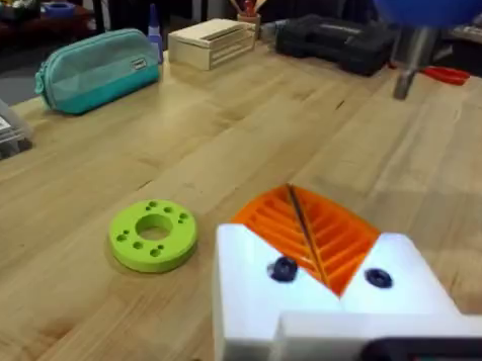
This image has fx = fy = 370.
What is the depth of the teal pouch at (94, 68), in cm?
58.1
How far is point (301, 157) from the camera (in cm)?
52.7
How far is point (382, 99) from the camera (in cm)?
69.3
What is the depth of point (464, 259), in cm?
38.5
